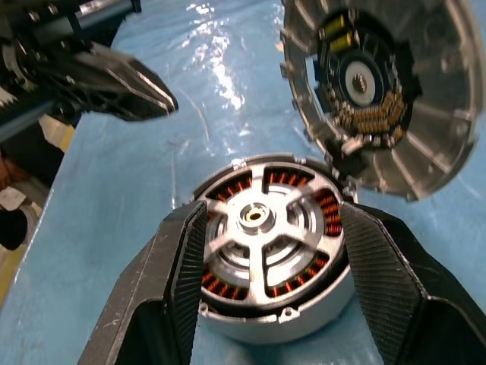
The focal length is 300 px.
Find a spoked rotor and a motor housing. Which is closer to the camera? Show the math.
Spoked rotor: pixel (261, 236), depth ≈ 13.5 cm
Motor housing: pixel (266, 320), depth ≈ 11.0 cm
Depths: 11.0 < 13.5
Closer to the camera: motor housing
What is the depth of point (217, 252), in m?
0.14
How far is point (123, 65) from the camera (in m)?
0.14
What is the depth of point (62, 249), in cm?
21.3
